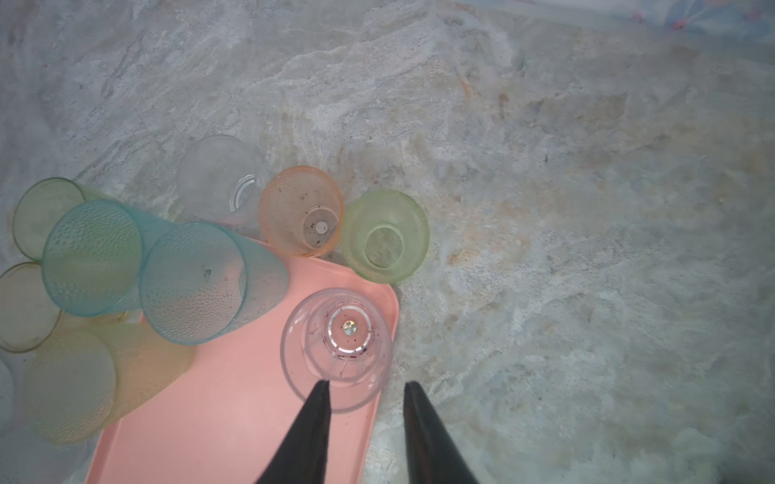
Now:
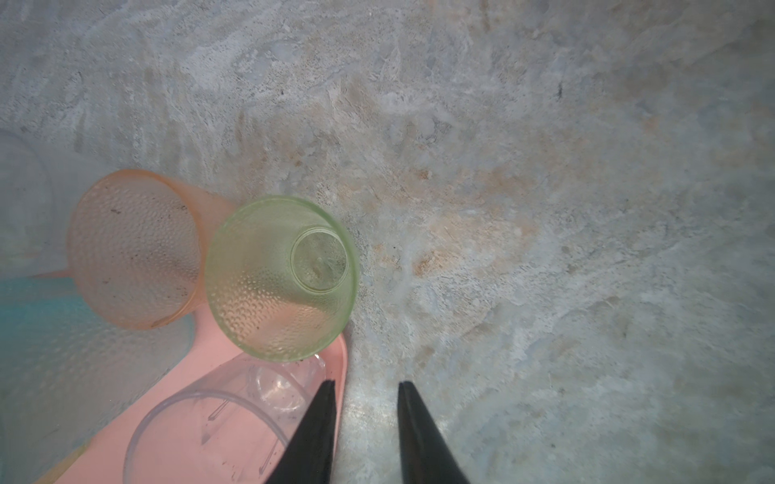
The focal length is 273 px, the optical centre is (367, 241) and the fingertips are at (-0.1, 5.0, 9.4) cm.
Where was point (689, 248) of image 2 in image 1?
[629, 265]
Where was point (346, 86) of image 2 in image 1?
[412, 139]
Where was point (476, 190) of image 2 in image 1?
[492, 213]
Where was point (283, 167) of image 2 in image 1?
[365, 184]
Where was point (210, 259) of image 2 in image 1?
[341, 224]
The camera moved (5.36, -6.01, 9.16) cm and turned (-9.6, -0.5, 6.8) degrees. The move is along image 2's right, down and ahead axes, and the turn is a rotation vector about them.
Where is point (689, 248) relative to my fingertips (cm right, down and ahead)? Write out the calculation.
In image 1: (629, 265)
Lens distortion: small
With the camera's turn undone = (629, 265) rotated by (9.6, 0.5, -6.8) degrees = (634, 187)
Shift in y = 187 - 248 = -61 px
Pixels from centre = 187 - 241 = -54 px
Depth = (focal length × move down - pixels from centre × move ahead) / shift = (273 × (-6.01) - (-54) × 9.16) / (-61) = (-1640.73 - (-494.64)) / (-61) = -1146.09 / (-61) = 18.8 cm
Right of the camera = (x - centre x) × depth / focal length = (689 - 367) × 18.8 / 273 = 22.2 cm
Down from the camera = (y - centre y) × depth / focal length = (248 - 241) × 18.8 / 273 = 0.5 cm
Offset = (right, down, depth) - fingertips = (22.2, 0.5, 18.8) - (-0.1, 5.0, 9.4) = (22.3, -4.5, 9.4) cm
Between the fingers? no
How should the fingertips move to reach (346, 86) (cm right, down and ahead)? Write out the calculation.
In image 1: (412, 139)
Lens distortion: small
With the camera's turn undone = (412, 139) rotated by (9.6, 0.5, -6.8) degrees = (402, 77)
Shift in x = 402 - 346 = 56 px
Pixels from centre = 402 - 367 = 35 px
Depth = (focal length × move right - pixels from centre × move ahead) / shift = (273 × 5.36 - 35 × 9.16) / 56 = (1463.28 - 320.6) / 56 = 1142.68 / 56 = 20.4 cm
Right of the camera ≈ -1.5 cm
Down from the camera ≈ -10.9 cm
Offset = (right, down, depth) - fingertips = (-1.5, -10.9, 20.4) - (-0.1, 5.0, 9.4) = (-1.4, -15.9, 11.0) cm
Between the fingers? no
